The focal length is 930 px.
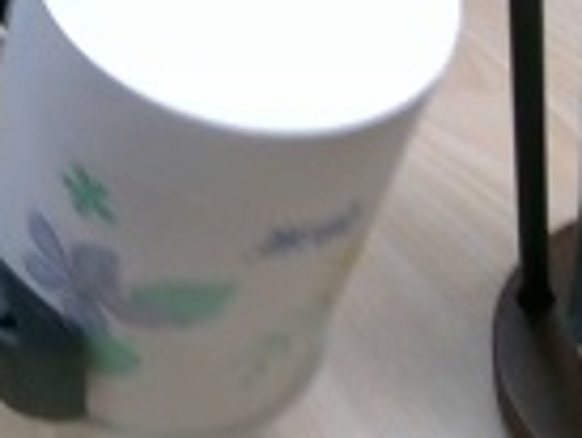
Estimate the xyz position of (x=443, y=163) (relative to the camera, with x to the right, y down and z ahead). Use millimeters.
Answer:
(45, -17, 292)

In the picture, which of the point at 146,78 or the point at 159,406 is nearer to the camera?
the point at 146,78

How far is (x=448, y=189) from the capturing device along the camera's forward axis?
0.925 feet

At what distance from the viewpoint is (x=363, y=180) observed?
118 millimetres

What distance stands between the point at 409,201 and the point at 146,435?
0.147 meters

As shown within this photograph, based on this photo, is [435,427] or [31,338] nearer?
[31,338]

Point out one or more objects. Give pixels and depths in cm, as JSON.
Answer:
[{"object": "cup", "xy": [218, 112], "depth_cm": 10.2}]

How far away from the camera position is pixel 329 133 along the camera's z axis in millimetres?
106

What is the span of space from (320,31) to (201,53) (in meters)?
0.016

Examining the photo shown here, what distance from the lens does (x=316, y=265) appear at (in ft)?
0.421

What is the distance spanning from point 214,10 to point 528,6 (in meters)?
0.091

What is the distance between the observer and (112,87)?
0.101 meters

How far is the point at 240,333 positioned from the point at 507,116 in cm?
19.5

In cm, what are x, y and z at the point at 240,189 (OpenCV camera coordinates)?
(-0.6, -0.4, 10.9)

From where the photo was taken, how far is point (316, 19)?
0.370 feet

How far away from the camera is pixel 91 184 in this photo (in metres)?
0.113

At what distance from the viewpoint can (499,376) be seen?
0.216 metres

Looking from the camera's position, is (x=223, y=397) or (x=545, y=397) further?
(x=545, y=397)
